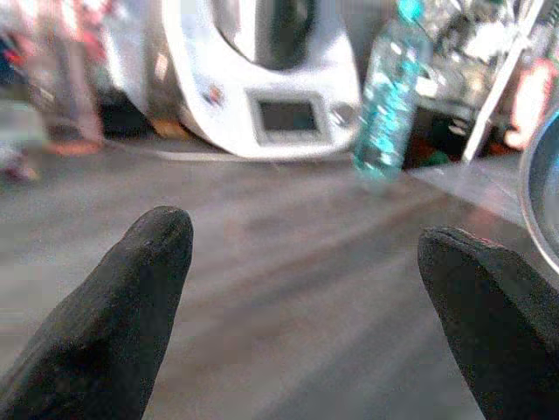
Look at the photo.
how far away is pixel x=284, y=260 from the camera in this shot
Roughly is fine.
31 cm
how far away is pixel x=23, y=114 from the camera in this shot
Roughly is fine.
42 cm
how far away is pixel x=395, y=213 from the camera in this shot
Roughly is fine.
41 cm
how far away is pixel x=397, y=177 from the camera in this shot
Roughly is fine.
52 cm
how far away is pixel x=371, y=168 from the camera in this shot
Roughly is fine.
52 cm
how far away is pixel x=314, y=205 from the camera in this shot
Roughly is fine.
41 cm
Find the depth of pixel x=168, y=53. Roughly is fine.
54 cm
